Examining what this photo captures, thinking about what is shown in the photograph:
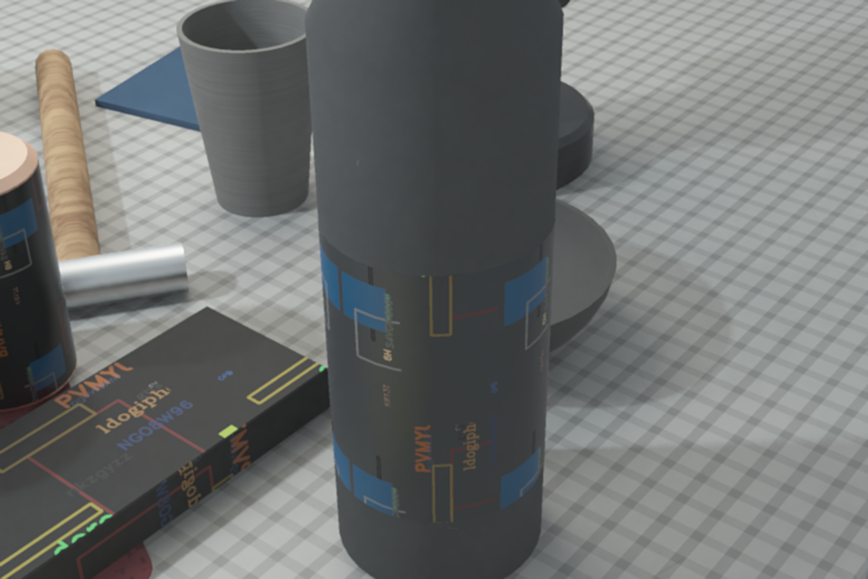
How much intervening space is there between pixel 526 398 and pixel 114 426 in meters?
0.200

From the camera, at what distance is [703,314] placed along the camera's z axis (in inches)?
28.44

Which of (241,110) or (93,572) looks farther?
(241,110)

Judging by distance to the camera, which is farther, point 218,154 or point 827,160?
point 827,160

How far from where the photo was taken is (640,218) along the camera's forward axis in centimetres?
80.4

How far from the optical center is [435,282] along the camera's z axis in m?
0.474

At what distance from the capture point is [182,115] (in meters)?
0.910

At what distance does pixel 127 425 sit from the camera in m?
0.612

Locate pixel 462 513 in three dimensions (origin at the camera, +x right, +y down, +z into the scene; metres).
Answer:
(0.011, 0.087, 0.535)

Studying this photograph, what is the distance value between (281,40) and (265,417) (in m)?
0.279

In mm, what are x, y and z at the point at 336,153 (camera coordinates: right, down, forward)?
(-33, -46, 463)

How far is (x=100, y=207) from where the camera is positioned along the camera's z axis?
32.34 inches

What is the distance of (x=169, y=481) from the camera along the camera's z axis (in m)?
0.584

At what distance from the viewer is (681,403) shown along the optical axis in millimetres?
661

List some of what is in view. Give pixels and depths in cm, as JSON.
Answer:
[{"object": "cup", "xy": [251, 101], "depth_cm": 75.9}]

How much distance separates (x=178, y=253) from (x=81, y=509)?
0.642ft

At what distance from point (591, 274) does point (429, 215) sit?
261 mm

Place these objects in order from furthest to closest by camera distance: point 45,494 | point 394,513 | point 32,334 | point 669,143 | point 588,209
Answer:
point 669,143 > point 588,209 > point 32,334 > point 45,494 > point 394,513
